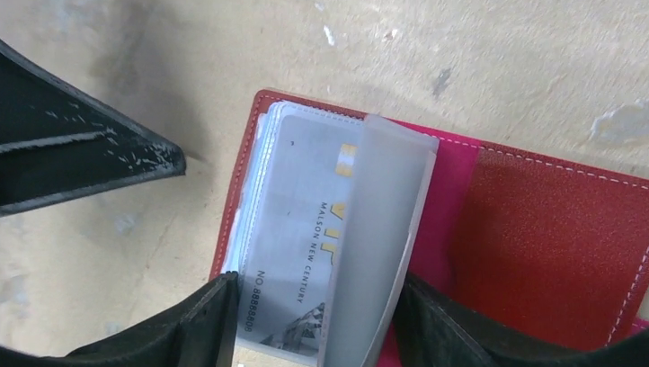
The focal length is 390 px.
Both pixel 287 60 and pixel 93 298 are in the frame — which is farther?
pixel 93 298

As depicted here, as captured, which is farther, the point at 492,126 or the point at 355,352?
the point at 492,126

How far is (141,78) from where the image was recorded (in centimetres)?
22.2

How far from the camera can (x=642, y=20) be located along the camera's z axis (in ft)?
0.398

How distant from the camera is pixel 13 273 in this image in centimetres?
28.8

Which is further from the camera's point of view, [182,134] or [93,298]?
[93,298]

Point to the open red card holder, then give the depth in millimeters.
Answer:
[564,246], 129 millimeters

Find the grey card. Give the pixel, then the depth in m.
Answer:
(294, 237), 0.134 m

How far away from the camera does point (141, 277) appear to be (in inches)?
8.81

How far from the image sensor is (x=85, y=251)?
247 millimetres

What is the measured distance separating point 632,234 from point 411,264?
0.071 metres

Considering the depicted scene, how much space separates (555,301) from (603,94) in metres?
0.070

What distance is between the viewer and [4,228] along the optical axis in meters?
0.293

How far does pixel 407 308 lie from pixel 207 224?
116 millimetres

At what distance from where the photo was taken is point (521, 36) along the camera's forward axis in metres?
0.136

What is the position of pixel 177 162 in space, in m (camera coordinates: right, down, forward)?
(-0.069, -0.010, 0.182)

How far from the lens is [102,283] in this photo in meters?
0.240

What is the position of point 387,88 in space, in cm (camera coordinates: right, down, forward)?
(2.5, -3.8, 15.7)

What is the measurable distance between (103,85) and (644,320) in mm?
281
